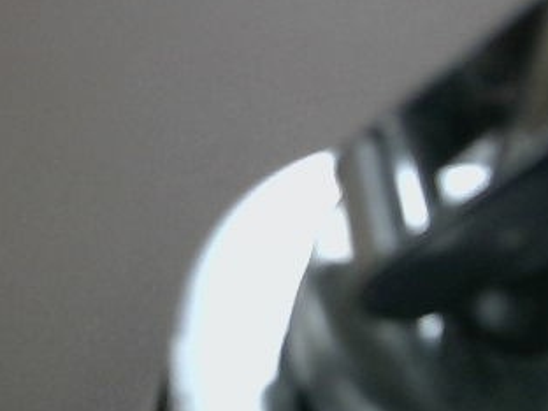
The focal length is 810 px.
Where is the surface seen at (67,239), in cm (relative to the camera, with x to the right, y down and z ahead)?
(-7.1, 1.2, 27.5)

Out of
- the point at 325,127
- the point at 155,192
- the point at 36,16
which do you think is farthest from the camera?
the point at 36,16

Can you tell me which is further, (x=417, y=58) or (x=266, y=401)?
(x=417, y=58)

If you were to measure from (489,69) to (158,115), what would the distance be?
0.189 metres

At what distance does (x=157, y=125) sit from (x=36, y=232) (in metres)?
0.072

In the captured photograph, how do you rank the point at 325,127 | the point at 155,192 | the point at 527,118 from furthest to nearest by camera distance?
the point at 325,127, the point at 155,192, the point at 527,118

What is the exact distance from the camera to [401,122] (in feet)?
0.574

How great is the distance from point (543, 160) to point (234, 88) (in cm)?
22.1

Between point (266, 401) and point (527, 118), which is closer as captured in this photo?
point (527, 118)

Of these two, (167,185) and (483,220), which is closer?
(483,220)

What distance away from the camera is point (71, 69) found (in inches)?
13.34

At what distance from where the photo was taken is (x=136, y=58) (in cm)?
35.0

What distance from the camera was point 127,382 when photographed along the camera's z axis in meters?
0.242

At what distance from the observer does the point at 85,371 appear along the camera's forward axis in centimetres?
24.2

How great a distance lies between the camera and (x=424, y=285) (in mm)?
159

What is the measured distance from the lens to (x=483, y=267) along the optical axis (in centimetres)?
15.3

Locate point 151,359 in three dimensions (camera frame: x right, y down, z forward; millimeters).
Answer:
(-37, 47, 248)

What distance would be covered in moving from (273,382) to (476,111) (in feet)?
0.233

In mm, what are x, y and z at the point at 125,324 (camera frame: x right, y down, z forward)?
(-47, 37, 256)

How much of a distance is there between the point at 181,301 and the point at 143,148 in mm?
74

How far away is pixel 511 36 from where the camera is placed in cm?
15.3

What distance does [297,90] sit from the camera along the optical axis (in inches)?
13.80
